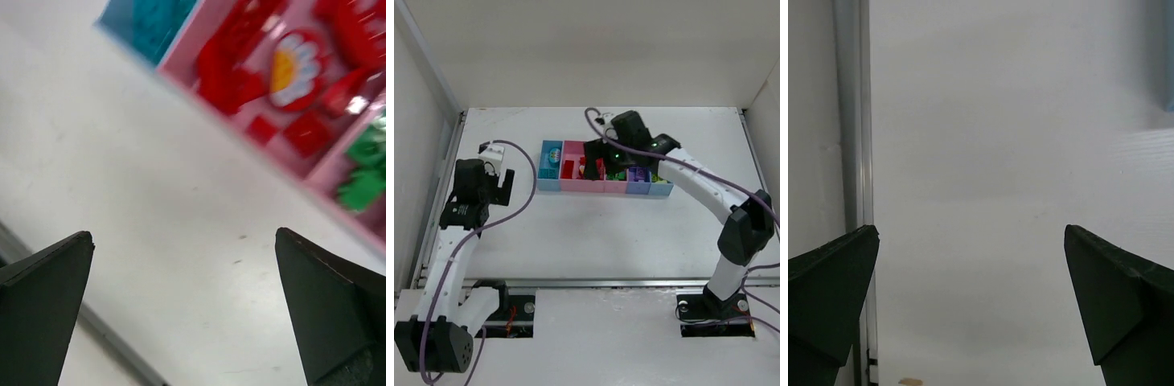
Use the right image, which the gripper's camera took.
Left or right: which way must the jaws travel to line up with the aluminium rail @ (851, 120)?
left
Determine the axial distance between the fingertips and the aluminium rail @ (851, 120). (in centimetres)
26.2
